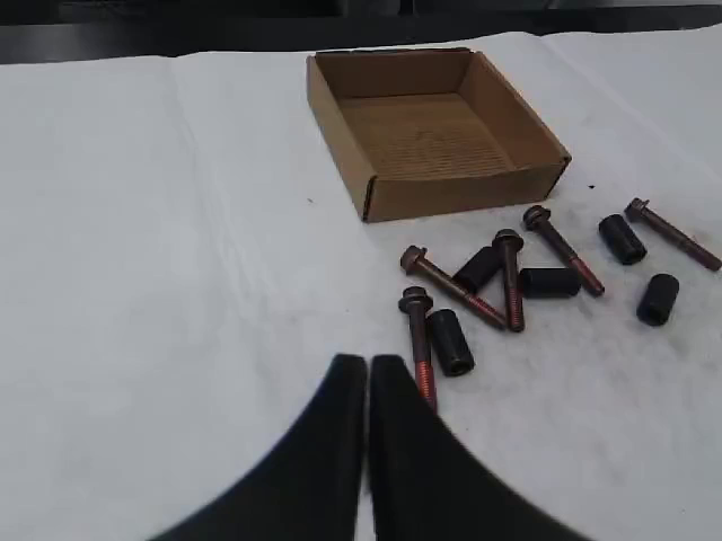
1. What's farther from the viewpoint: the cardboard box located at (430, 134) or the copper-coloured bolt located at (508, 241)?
cardboard box
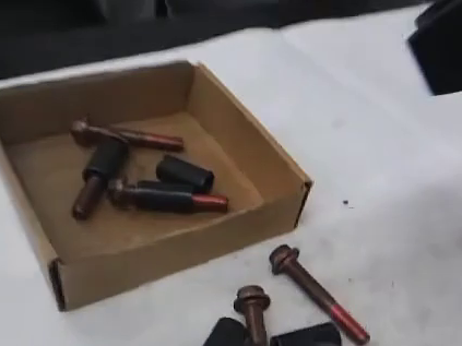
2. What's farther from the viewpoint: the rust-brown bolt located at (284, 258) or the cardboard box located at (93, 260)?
rust-brown bolt
